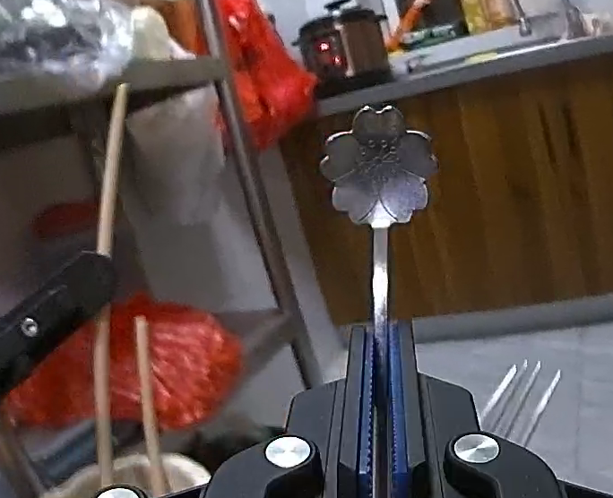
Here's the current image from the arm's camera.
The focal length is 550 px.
[request] What's the depth of the spot at x=133, y=321 in this frame (meters)?
[reply] 0.70 meters.
[request] Less than 2.3 meters from the camera: is that where the spot at x=485, y=196 is?
[reply] Yes.
[request] Determine whether the spot at x=511, y=38 is positioned at a distance of less than 3.5 meters from the camera.
[reply] Yes.
[request] How far away does the spot at x=560, y=116 sit from the point where this was shot (meters)?
[reply] 1.27 meters.
[request] Tell me: the spot at x=494, y=353 or the spot at x=53, y=308, which is nearer the camera?
[reply] The spot at x=53, y=308.
[request] Tell me how far into the scene the spot at x=148, y=251 sits, measured from the camera. Give it in meters.
[reply] 1.14 meters.
[request] So how far is the spot at x=148, y=251 from the spot at x=133, y=321 (meters)?
[reply] 0.45 meters.
[request] Estimate the real-world distance between the spot at x=511, y=38 and the spot at x=560, y=116. Give it in meters.
[reply] 0.58 meters.
